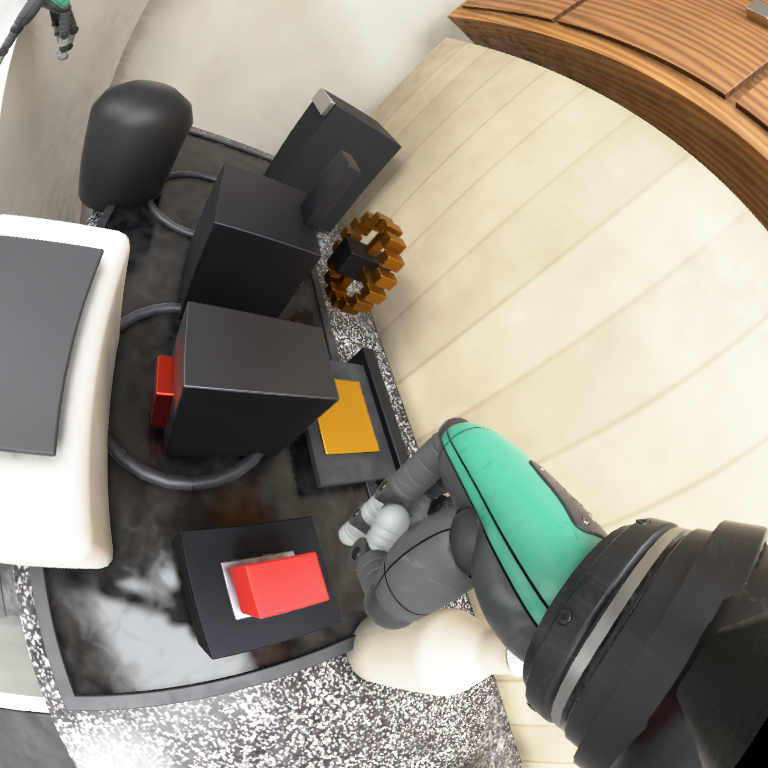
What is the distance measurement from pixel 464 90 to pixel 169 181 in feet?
2.47

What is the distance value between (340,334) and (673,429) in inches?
23.69

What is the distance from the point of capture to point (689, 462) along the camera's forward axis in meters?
0.28

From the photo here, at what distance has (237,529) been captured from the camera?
0.866ft

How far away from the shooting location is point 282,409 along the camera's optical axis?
0.30m

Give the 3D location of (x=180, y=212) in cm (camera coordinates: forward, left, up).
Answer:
(50.3, 40.2, 33.9)

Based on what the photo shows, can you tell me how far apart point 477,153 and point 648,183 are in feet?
1.21

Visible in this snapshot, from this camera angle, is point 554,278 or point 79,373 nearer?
point 79,373

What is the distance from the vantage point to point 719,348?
0.862 ft

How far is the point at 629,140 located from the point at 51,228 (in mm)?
782

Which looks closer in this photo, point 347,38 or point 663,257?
point 663,257

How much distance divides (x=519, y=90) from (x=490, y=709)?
126.3 cm

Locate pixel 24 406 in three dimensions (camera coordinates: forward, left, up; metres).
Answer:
(0.110, 0.213, -0.013)

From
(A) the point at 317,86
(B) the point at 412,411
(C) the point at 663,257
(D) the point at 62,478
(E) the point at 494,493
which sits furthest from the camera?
(A) the point at 317,86

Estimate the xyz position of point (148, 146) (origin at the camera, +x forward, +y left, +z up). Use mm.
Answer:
(338, 384, 388)

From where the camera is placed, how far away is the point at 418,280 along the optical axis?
2.189ft

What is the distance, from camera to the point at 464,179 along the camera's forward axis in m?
0.59

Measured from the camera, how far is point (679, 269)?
0.30m

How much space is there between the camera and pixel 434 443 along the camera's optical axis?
14.3 cm

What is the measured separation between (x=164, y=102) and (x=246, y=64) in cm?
81.0

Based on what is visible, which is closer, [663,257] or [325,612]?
[325,612]

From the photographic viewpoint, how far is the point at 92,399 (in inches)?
6.55

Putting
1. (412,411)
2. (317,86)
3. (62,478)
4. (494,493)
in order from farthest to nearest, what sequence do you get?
(317,86) > (412,411) > (62,478) > (494,493)
